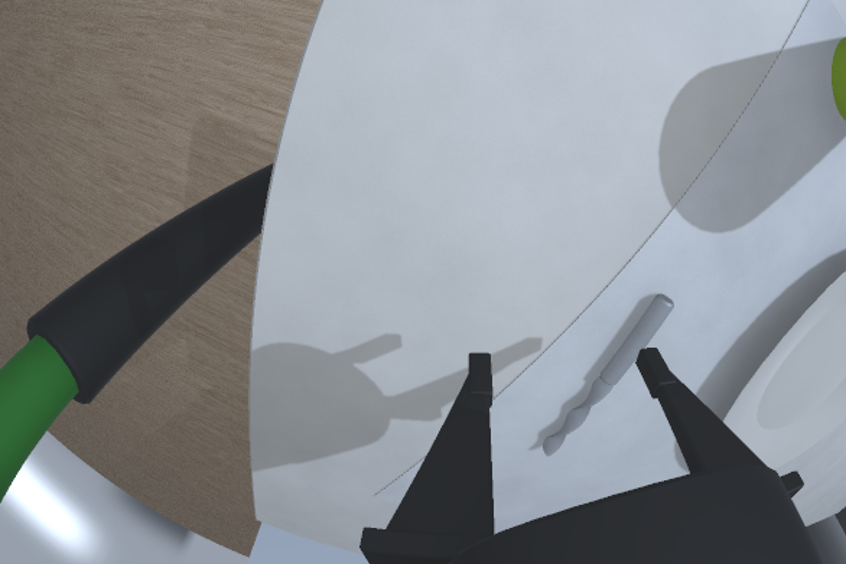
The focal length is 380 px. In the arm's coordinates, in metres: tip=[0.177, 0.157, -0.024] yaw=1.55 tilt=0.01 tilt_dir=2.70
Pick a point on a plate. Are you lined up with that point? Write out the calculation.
Plate: at (827, 358)
Spot straight below the gripper: (549, 304)
Offset right in the picture ≈ 0.225 m
Offset up in the picture ≈ -0.058 m
Picture right, in the arm's axes = (cos(yaw), sin(yaw)) = (cos(1.55), sin(1.55)) = (0.021, 1.000)
Picture up, in the arm's axes = (-sin(yaw), cos(yaw)) = (-1.000, 0.021)
Move = offset right * picture right + offset up * picture up = 0.225 * (0.021, 1.000) + (-0.058) * (-1.000, 0.021) = (0.063, 0.224) m
Target = tip + move = (0.177, 0.157) + (0.063, 0.224) = (0.240, 0.381) m
Length of the move = sqrt(0.063^2 + 0.224^2) = 0.233 m
Lined up (within 0.02 m)? 0.233 >= 0.02, so no
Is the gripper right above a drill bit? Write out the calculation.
Drill bit: at (614, 368)
Spot straight below the gripper: (549, 304)
Offset right in the picture ≈ 0.034 m
Offset up in the picture ≈ -0.031 m
Picture right, in the arm's axes = (cos(yaw), sin(yaw)) = (cos(1.55), sin(1.55)) = (0.021, 1.000)
Picture up, in the arm's axes = (-sin(yaw), cos(yaw)) = (-1.000, 0.021)
Move = offset right * picture right + offset up * picture up = 0.034 * (0.021, 1.000) + (-0.031) * (-1.000, 0.021) = (0.032, 0.033) m
Target = tip + move = (0.177, 0.157) + (0.032, 0.033) = (0.209, 0.190) m
Length of the move = sqrt(0.032^2 + 0.033^2) = 0.046 m
Lined up (within 0.02 m)? 0.046 >= 0.02, so no
